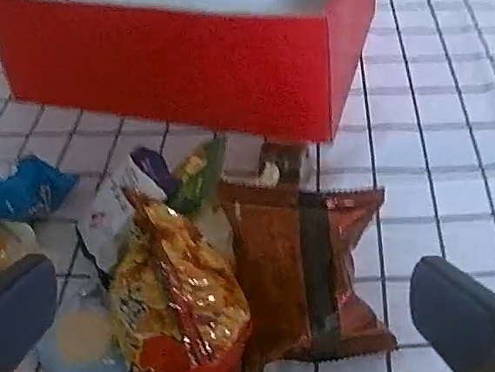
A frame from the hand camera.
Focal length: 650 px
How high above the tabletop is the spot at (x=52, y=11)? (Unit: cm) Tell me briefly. Measured up from the tabletop, the spot at (x=52, y=11) is at 9.7 cm.
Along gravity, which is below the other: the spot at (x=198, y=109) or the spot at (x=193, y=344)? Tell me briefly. Of the spot at (x=198, y=109) and the spot at (x=193, y=344), the spot at (x=198, y=109) is lower.
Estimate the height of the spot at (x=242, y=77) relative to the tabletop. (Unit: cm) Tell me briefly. Relative to the tabletop, the height of the spot at (x=242, y=77) is 5.9 cm.
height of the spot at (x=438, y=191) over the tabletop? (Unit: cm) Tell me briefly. Measured up from the tabletop, the spot at (x=438, y=191) is at 0.0 cm.
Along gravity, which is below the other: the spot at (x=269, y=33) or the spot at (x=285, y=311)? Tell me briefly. Of the spot at (x=269, y=33) and the spot at (x=285, y=311), the spot at (x=285, y=311) is lower.
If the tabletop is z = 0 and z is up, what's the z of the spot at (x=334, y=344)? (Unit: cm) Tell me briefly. Relative to the tabletop, the height of the spot at (x=334, y=344) is 2.5 cm.
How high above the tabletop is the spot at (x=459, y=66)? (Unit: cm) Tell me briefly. Relative to the tabletop, the height of the spot at (x=459, y=66) is 0.0 cm.
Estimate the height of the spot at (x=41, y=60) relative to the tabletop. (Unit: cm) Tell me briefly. Measured up from the tabletop, the spot at (x=41, y=60) is at 5.0 cm.
